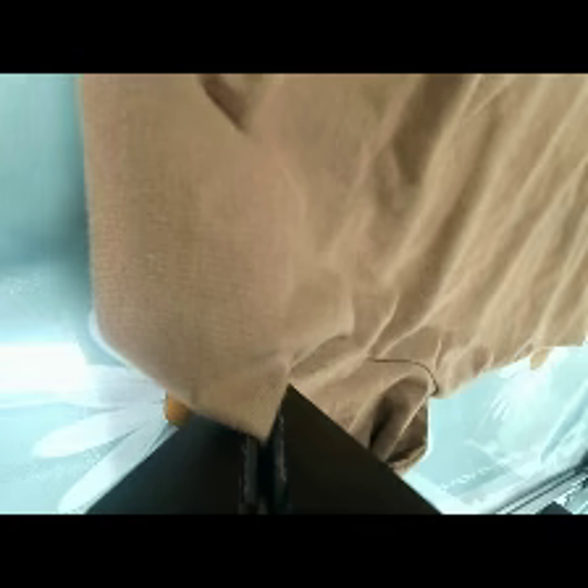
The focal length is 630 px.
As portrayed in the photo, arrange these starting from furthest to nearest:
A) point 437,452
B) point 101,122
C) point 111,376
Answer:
point 437,452
point 111,376
point 101,122

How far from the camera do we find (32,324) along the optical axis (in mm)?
165

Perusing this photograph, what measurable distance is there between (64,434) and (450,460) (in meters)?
0.308

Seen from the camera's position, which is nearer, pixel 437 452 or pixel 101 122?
pixel 101 122

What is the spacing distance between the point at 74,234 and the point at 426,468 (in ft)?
1.019

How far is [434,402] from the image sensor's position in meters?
0.362

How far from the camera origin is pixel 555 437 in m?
0.579

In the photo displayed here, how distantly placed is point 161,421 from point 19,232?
9.0 cm

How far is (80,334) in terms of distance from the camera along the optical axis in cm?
17.6

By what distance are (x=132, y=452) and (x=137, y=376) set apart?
3.2 centimetres

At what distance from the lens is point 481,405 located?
0.416 meters

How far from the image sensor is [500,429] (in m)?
0.465

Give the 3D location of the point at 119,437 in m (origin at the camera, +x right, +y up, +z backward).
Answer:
(-0.050, -0.044, -0.206)

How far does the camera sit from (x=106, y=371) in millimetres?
189

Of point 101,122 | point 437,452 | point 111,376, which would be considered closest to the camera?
point 101,122

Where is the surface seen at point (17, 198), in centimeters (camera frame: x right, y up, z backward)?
(-5.9, 2.5, -14.6)

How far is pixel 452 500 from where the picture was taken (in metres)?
0.471

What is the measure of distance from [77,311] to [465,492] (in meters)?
0.397

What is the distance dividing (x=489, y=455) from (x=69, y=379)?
1.255 ft

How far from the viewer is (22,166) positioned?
14.3 centimetres

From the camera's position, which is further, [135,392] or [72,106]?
[135,392]

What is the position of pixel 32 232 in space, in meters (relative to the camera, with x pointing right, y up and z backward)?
(-0.058, 0.017, -0.153)
